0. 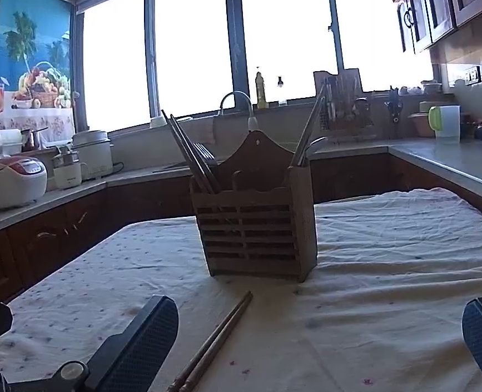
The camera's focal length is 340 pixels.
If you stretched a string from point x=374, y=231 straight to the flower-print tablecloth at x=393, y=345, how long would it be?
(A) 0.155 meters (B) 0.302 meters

B

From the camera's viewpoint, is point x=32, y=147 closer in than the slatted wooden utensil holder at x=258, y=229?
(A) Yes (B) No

B

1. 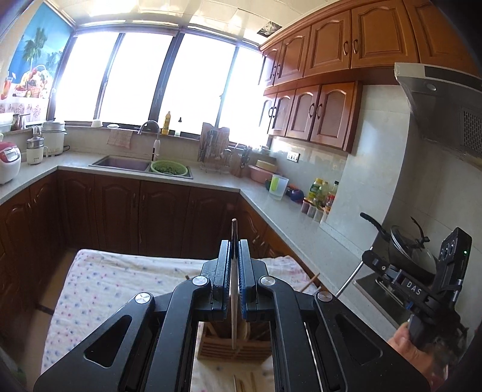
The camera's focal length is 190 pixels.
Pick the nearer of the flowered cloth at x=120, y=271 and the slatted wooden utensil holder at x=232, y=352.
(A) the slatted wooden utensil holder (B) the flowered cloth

A

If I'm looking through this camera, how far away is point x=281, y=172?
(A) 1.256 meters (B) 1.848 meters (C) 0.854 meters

B

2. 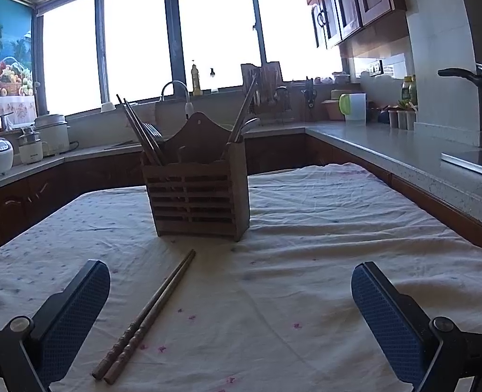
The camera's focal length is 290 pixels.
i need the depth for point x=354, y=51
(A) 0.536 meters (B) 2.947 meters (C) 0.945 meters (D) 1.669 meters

D

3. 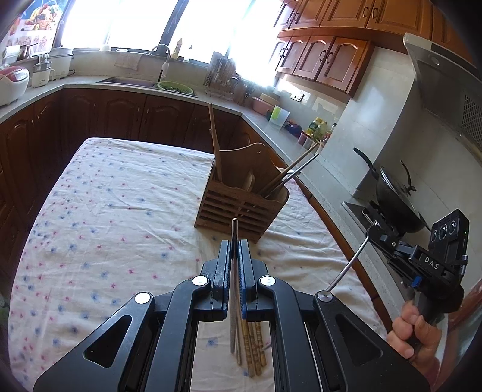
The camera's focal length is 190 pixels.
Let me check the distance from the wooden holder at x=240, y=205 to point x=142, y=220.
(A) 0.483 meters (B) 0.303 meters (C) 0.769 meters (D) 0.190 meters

D

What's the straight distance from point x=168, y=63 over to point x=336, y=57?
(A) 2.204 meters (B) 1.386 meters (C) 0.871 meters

B

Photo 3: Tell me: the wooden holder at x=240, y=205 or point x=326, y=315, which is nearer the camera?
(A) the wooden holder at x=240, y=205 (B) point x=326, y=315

B

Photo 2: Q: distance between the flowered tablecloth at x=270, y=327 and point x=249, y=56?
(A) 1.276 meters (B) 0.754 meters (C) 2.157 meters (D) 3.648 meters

C

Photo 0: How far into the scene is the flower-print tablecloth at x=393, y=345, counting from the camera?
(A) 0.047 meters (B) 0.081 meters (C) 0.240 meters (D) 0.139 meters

C

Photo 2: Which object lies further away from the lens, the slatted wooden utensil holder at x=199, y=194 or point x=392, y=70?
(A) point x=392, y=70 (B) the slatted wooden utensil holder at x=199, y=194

A

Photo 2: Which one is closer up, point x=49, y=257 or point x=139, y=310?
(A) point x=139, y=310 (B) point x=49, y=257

A

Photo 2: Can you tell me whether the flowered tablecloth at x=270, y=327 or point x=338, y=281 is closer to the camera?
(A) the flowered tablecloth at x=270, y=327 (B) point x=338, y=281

A

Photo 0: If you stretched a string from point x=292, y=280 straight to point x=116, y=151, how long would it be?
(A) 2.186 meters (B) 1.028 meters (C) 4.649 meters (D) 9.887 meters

A

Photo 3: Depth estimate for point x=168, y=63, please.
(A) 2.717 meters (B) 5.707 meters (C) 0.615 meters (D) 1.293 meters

D

